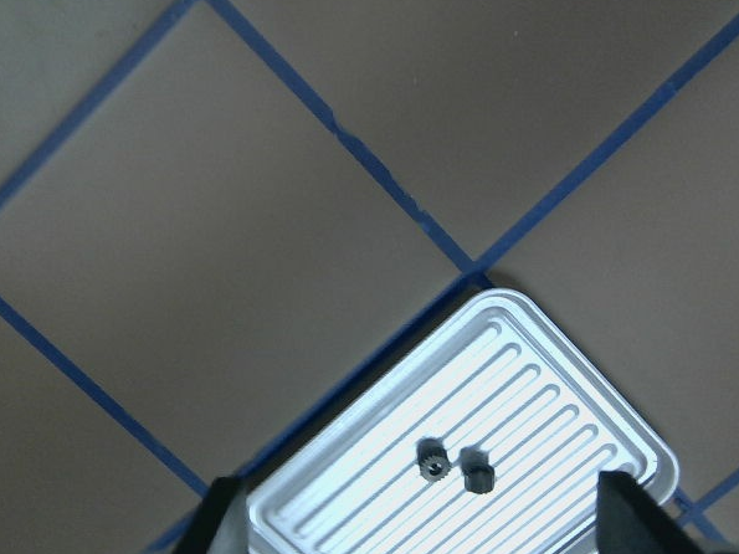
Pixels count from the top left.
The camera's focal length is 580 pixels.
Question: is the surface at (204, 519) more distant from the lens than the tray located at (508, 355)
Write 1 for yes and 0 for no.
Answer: 0

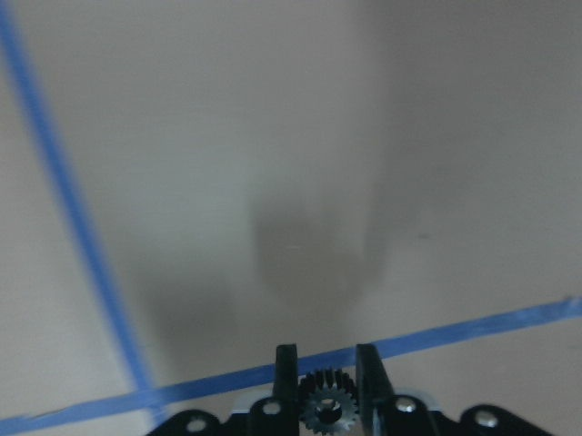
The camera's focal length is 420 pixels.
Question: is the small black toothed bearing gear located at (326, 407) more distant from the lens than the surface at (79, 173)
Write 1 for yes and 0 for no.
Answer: 0

